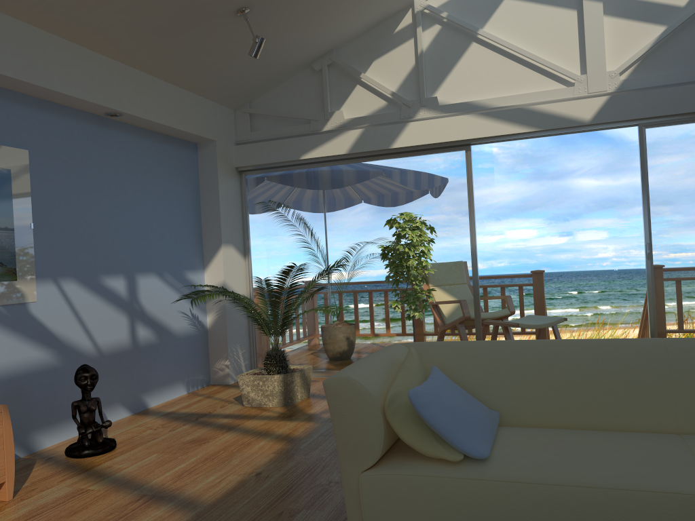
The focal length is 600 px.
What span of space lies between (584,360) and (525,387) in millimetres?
263

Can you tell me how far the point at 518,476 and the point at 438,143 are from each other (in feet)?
11.8

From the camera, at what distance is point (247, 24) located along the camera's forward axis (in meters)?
4.46

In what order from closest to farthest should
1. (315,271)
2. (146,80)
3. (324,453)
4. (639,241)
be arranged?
(324,453) < (146,80) < (315,271) < (639,241)

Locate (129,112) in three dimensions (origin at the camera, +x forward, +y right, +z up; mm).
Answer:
(4332, -1571, 1067)

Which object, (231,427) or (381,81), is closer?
(231,427)

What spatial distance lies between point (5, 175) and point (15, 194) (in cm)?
13

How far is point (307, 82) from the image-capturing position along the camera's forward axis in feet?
18.2

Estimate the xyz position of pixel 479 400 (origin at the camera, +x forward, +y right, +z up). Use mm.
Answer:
(2561, 562, -596)

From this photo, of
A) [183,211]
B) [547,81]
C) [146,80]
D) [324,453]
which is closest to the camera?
[324,453]

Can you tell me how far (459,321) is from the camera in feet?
16.8

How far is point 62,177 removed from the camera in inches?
157

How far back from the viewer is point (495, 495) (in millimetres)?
1915

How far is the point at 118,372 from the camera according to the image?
4370mm

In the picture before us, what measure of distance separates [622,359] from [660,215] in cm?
256

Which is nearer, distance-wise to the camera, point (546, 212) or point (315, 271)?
point (315, 271)

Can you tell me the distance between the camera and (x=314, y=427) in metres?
3.87

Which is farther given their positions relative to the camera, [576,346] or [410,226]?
[410,226]

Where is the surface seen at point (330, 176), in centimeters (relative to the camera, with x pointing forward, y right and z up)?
(551, -16, 77)

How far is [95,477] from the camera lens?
10.3ft

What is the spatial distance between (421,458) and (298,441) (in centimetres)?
159

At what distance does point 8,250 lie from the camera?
3549mm

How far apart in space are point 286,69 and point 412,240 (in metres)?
2.03
